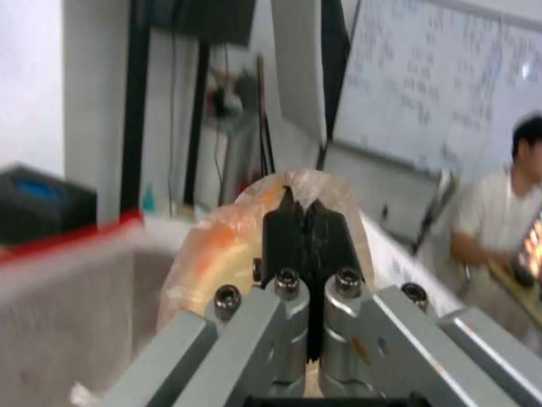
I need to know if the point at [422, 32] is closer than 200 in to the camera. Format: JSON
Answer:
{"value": true}
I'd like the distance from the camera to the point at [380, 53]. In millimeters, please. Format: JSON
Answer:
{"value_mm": 2444}
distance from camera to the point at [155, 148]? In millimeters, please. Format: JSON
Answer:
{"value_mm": 1094}
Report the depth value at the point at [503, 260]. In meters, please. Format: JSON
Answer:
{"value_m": 1.396}
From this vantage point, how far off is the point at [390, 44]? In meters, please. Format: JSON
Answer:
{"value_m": 2.415}
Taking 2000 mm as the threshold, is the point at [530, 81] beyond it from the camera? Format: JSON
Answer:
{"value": true}
